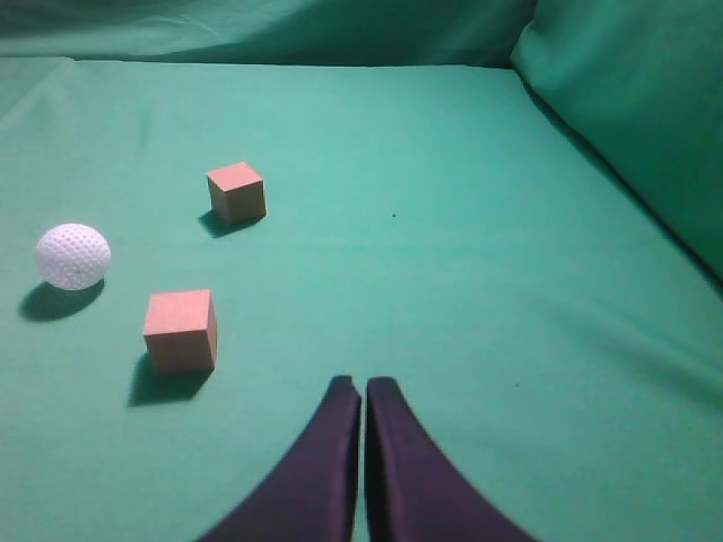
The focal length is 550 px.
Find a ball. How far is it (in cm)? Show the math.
Pixel: (73, 255)
Opposite edges: (73, 224), (73, 290)
Size in the image = 290 − 224 = 66 px
Real size ≈ 3.9 cm
Depth = focal length × real size / size in the image = 550 × 3.9 / 66 = 32.5 cm
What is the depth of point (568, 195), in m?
0.431
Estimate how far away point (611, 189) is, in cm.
43.8
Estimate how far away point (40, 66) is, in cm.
65.8
